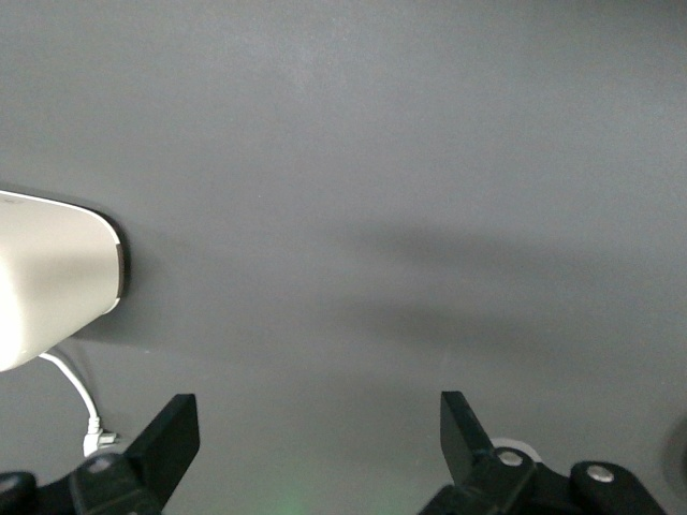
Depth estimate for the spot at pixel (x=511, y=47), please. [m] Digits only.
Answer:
0.400
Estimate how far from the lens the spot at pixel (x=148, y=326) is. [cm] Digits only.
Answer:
53.1
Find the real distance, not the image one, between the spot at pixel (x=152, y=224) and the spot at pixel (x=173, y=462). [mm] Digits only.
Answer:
411
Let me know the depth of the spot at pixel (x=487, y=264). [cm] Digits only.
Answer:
46.9
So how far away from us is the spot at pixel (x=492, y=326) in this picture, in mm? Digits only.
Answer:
492
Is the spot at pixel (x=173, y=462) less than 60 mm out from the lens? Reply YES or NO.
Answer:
NO
